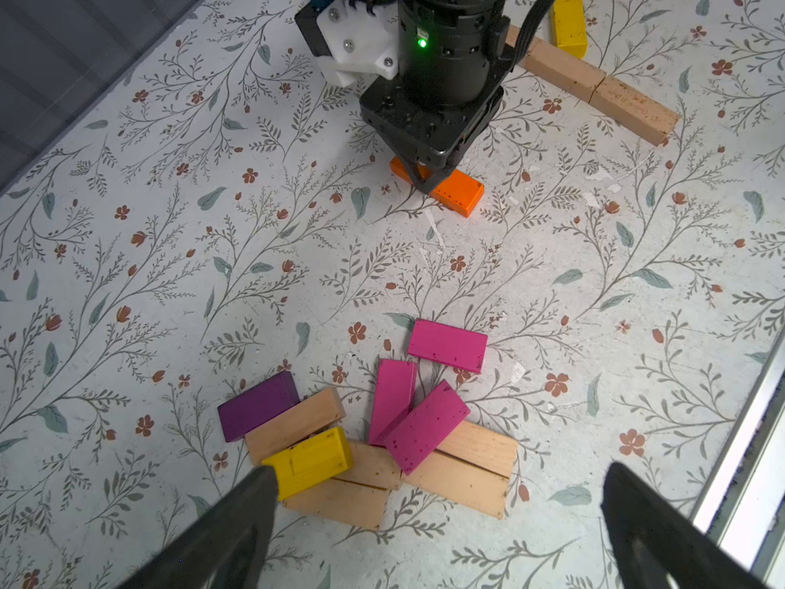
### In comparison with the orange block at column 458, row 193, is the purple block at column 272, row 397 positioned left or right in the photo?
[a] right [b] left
[b]

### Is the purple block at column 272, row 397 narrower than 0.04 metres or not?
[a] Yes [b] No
[a]

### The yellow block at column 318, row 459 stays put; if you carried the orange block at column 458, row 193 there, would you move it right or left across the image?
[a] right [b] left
[b]

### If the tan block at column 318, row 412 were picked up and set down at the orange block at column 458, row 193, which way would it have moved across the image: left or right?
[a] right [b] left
[a]

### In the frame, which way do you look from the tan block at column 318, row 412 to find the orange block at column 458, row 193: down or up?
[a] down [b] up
[b]

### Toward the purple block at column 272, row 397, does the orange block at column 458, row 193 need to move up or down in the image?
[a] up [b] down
[b]

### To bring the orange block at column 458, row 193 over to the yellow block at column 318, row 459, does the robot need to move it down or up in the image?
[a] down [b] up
[a]

